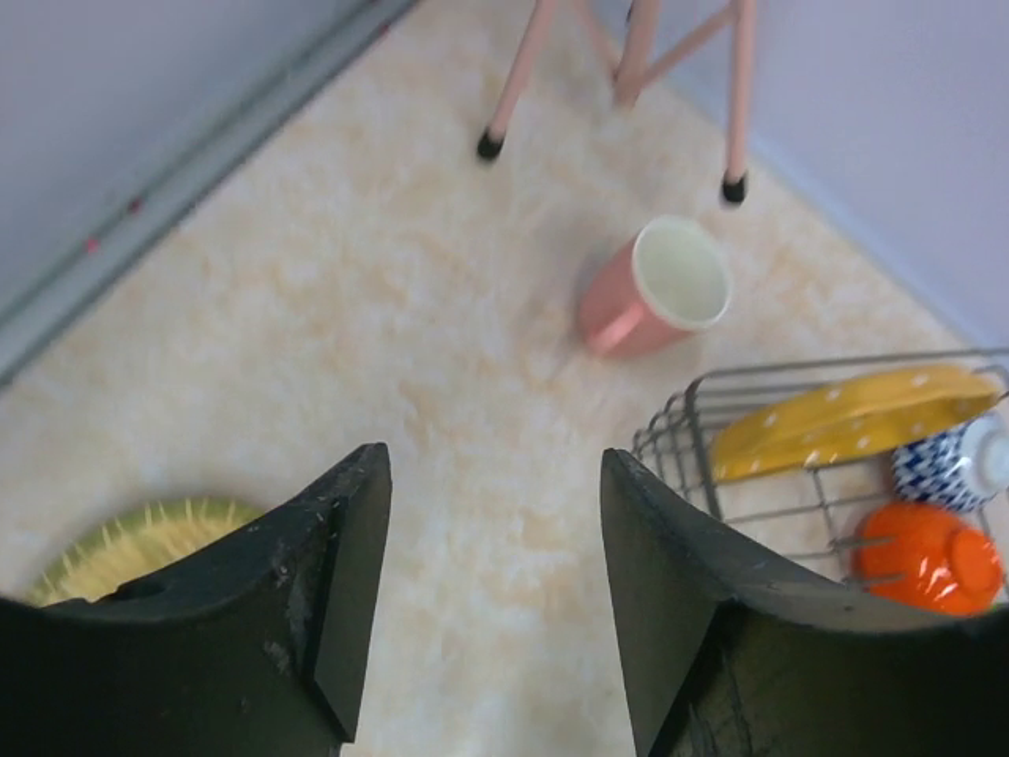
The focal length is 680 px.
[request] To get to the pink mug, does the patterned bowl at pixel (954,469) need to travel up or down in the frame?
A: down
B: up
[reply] B
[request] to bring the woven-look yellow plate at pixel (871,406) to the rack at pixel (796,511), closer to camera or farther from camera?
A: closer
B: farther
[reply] B
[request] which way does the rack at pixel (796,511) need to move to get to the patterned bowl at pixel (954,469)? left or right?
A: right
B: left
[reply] A
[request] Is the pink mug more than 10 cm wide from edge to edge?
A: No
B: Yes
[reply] A
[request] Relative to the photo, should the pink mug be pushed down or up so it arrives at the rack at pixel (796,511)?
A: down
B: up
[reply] A
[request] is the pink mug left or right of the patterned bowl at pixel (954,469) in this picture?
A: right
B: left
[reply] B
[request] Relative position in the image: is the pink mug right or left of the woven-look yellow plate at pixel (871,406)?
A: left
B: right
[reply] A
